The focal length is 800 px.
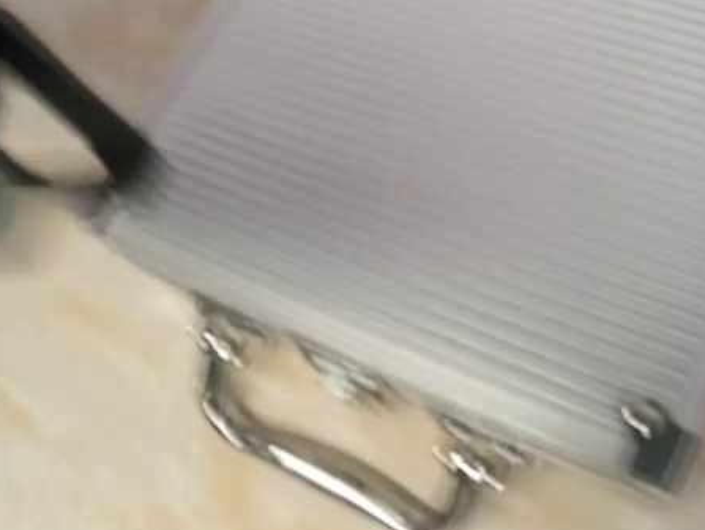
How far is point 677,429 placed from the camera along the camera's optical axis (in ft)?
0.594

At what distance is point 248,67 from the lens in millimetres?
263

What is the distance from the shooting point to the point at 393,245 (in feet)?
0.732

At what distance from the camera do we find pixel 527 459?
0.812ft

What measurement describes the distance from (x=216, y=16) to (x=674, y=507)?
22.3cm

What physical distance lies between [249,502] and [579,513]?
0.110 m

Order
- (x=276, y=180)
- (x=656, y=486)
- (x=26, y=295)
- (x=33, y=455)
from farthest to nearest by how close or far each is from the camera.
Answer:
(x=26, y=295) > (x=33, y=455) > (x=276, y=180) > (x=656, y=486)

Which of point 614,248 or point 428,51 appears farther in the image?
point 428,51

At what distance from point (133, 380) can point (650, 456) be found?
197mm

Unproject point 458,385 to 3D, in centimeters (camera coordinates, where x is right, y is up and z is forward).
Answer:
(2.7, -3.1, 20.2)

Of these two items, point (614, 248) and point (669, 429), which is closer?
point (669, 429)

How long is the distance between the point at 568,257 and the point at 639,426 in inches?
1.88

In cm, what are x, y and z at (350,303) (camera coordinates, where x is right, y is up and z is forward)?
(0.0, -1.1, 22.0)

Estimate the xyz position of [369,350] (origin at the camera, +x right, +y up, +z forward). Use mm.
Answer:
(5, -23, 212)

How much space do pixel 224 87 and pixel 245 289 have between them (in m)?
0.074

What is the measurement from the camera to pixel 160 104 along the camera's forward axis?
0.879ft

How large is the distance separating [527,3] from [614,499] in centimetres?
15.6

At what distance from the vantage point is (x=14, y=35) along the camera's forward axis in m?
0.207

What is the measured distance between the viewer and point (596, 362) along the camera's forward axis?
0.634 ft

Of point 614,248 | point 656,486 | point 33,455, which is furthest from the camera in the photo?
point 33,455

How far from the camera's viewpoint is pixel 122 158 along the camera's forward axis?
212mm

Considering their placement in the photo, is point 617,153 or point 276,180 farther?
point 276,180

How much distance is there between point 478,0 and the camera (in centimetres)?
24.7
